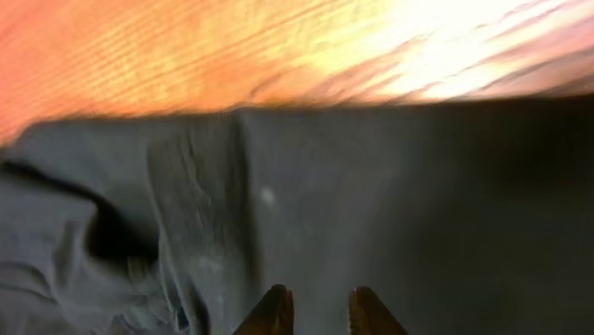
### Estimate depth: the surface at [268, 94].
Close to 18.0 centimetres.

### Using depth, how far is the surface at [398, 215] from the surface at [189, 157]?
Roughly 10.4 centimetres.

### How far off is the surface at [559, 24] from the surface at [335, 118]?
Straight line: 8.5 centimetres.

